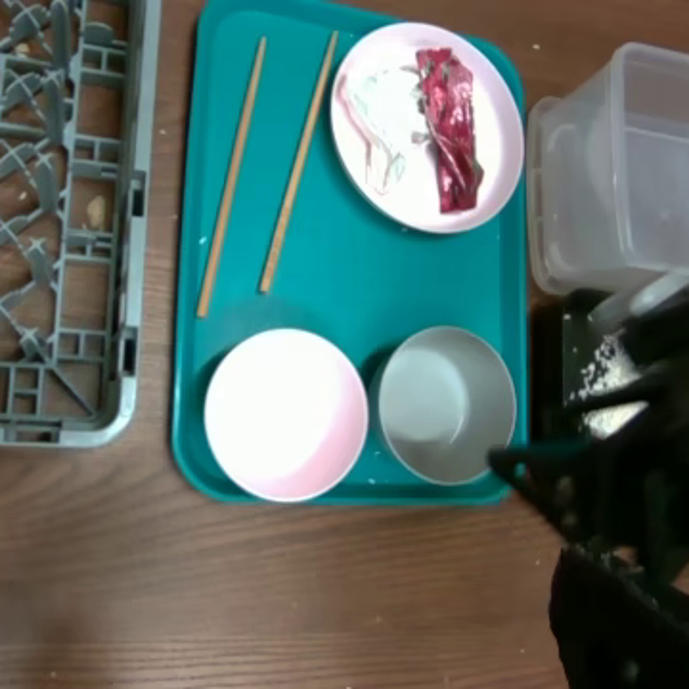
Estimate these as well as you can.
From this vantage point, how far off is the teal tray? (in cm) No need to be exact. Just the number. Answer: 52
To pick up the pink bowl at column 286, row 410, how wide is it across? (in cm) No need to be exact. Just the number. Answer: 12
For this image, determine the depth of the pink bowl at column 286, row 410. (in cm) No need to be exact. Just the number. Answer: 46
